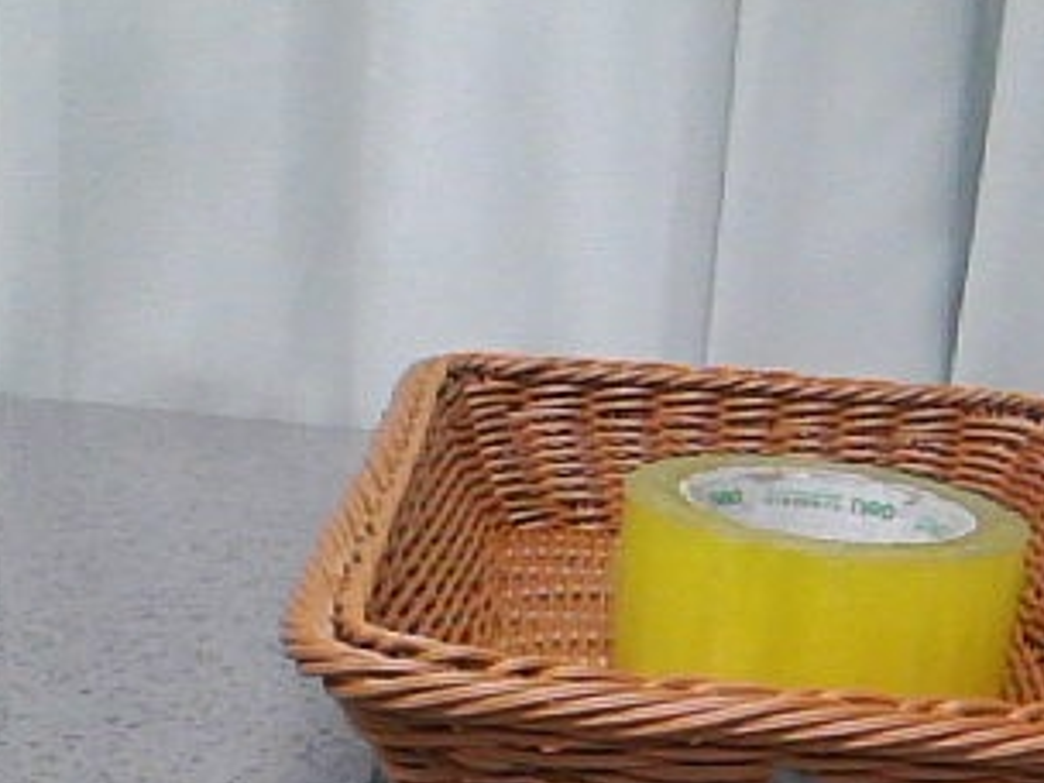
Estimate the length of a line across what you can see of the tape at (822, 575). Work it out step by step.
Real size ~ 10.6 cm
Edge pixels: (616, 559), (1020, 590)
Size in pixels = sqrt((1020 - 616)**2 + (590 - 559)**2) = 405 px
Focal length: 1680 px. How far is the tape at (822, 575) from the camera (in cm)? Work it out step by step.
Depth = focal length * real size / size in pixels = 1680 * 10.6 / 405 = 44.0 cm
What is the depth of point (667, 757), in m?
0.294
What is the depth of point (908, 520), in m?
0.472
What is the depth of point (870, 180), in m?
0.748
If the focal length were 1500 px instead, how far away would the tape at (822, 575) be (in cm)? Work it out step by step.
Depth = focal length * real size / size in pixels = 1500 * 10.6 / 405 = 39.3 cm
